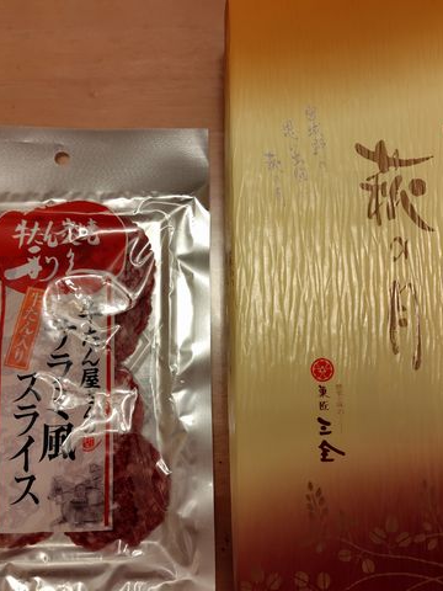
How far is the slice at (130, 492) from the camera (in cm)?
24.7
